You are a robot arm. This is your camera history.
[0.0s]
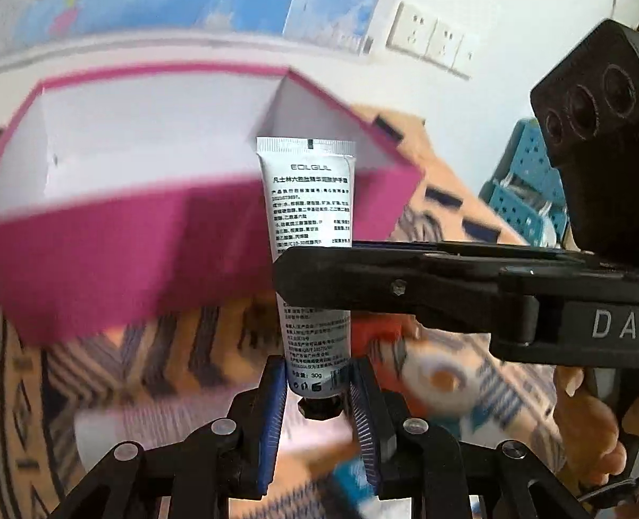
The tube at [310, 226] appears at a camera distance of 4.1 inches.
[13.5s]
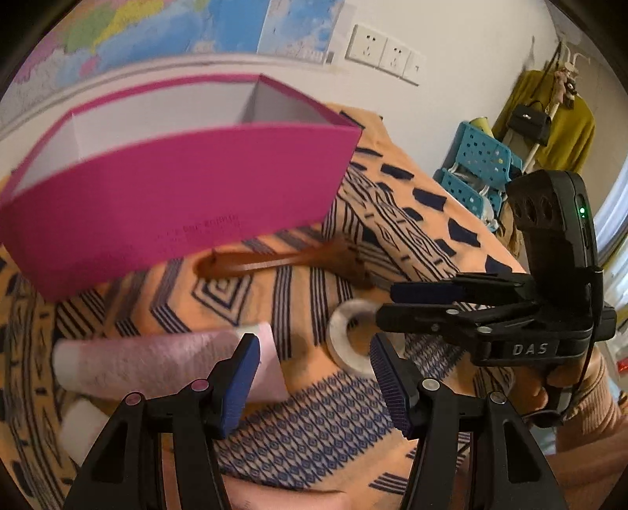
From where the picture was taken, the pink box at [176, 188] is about 5.0 inches away.
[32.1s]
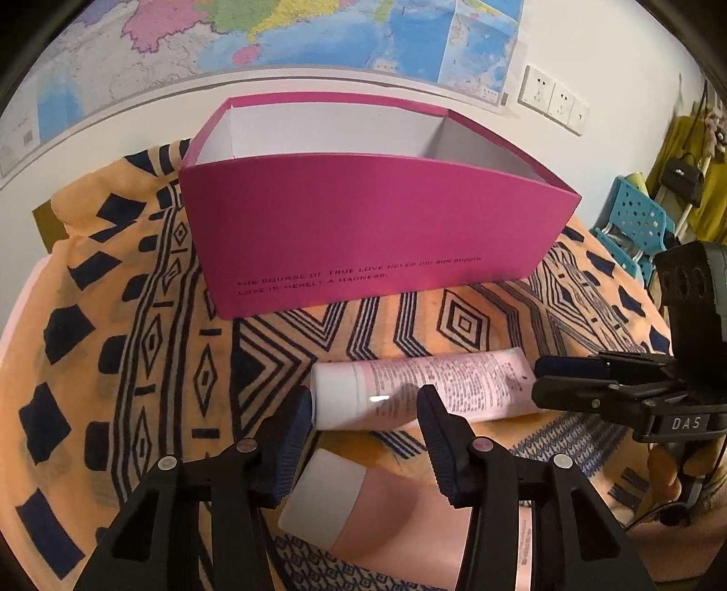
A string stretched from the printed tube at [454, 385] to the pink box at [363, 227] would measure 3.8 inches.
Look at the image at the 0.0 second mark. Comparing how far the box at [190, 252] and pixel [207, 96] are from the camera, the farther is pixel [207, 96].
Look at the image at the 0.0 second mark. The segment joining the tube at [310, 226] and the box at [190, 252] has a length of 3.8 inches.
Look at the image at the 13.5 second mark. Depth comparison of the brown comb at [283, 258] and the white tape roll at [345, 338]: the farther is the brown comb.
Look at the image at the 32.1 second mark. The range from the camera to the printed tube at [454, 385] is 5.4 inches.
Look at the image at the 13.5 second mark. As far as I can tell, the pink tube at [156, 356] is 4.2 inches from the camera.
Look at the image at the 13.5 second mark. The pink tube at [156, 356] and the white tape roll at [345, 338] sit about 4.7 inches from each other.
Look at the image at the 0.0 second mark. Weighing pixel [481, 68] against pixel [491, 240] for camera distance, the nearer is pixel [491, 240].
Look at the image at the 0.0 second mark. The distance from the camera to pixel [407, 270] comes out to 3.3 inches.
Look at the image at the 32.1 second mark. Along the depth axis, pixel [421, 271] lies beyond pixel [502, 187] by 1.8 inches.
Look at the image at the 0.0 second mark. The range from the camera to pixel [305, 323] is 4.2 inches.
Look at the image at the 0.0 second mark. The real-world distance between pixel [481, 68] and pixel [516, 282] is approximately 28.4 inches.
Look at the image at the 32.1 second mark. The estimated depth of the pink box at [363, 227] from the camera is 5.8 inches.
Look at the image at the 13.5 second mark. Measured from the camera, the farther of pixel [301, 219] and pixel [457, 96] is pixel [457, 96].
